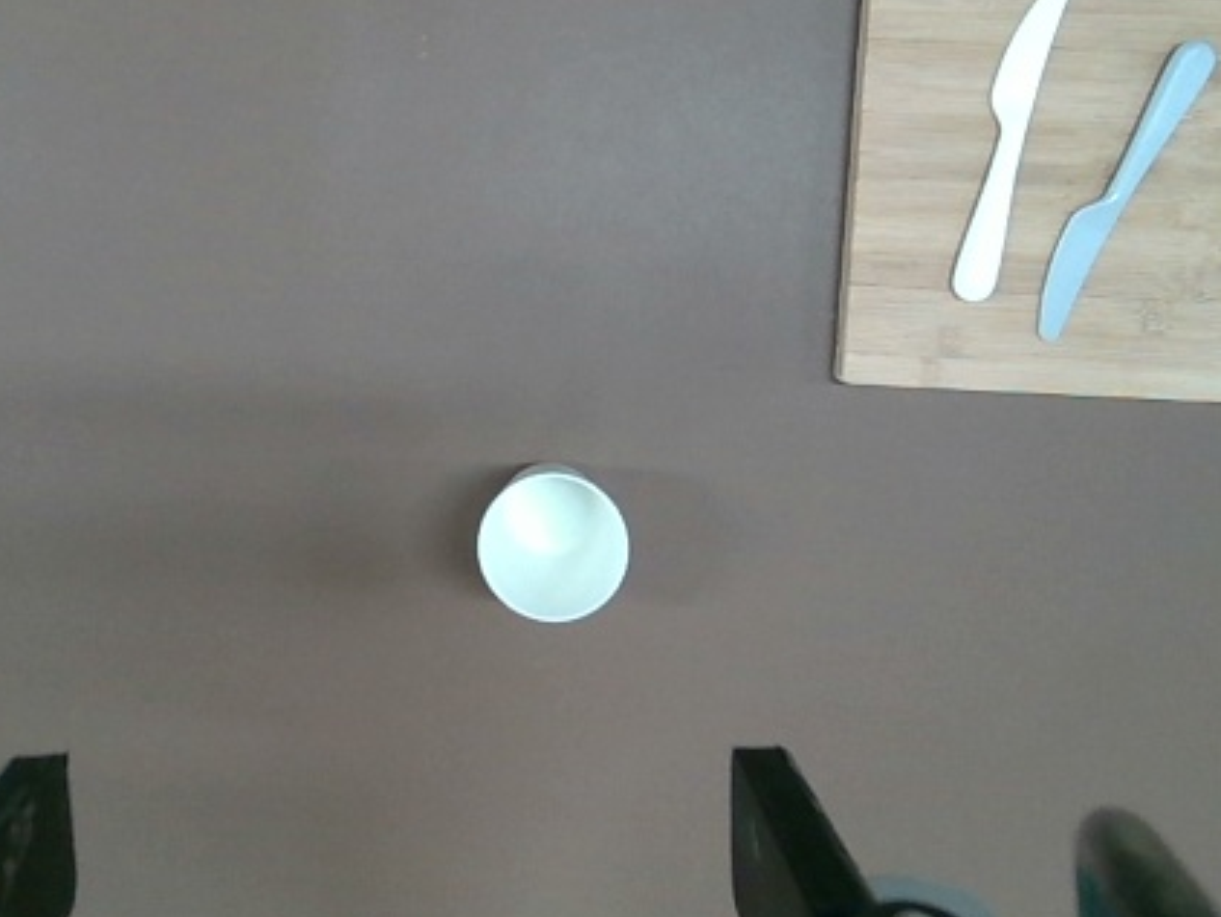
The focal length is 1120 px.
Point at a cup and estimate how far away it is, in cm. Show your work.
Pixel: (556, 536)
Opposite edges: (499, 493), (607, 601)
Size in the image = sqrt((607 - 499)^2 + (601 - 493)^2) = 153 px
Physical size ≈ 7.7 cm
Depth = focal length * physical size / size in the image = 1120 * 7.7 / 153 = 56.4 cm
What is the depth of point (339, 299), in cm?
63.6
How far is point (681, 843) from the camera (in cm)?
65.8
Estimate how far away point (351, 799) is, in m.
0.665
